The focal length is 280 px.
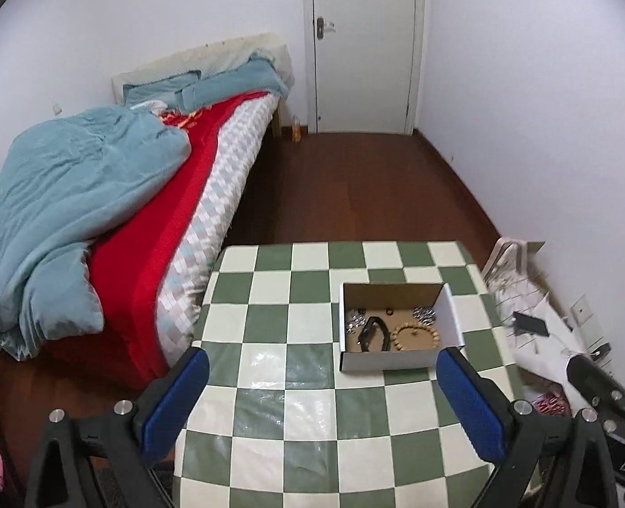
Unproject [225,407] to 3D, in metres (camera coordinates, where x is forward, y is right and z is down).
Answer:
(0.361, -0.136, 0.234)

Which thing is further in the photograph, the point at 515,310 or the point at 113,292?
the point at 515,310

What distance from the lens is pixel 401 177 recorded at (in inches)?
67.39

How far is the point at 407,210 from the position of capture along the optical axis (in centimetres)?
144.3

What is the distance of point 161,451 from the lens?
0.203ft

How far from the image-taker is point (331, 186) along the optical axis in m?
1.634

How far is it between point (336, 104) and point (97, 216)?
2.116m

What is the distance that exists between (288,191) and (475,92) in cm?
128.3

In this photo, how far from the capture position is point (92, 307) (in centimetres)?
41.0

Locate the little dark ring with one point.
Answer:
(389, 311)

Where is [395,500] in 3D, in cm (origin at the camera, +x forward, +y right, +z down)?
(24.9, 11.1, 33.2)

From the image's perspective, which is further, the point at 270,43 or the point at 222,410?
the point at 270,43

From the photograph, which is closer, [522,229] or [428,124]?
[522,229]

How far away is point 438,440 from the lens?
0.999 ft

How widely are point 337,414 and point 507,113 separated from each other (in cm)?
141.3

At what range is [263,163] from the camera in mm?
1895

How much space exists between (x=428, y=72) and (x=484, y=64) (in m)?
0.853

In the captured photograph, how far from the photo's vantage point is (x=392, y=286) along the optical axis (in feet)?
1.431
